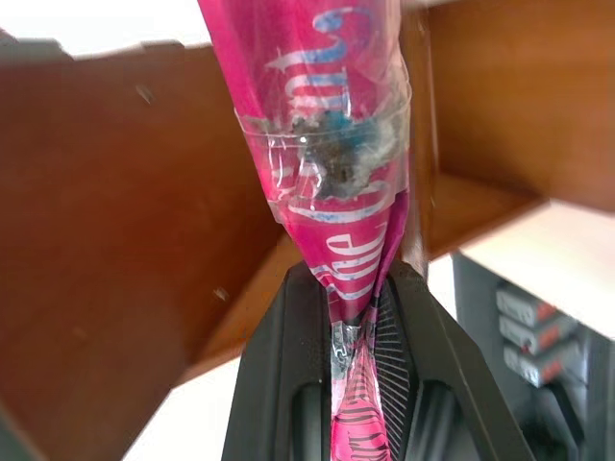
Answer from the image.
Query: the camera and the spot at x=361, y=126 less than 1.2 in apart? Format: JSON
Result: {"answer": false}
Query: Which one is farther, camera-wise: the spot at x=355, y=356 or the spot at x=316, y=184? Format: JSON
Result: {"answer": "spot at x=355, y=356"}
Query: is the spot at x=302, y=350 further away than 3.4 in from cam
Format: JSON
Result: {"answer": false}
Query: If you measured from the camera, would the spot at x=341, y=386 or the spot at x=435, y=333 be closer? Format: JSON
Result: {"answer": "spot at x=435, y=333"}
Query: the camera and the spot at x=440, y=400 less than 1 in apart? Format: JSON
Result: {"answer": false}
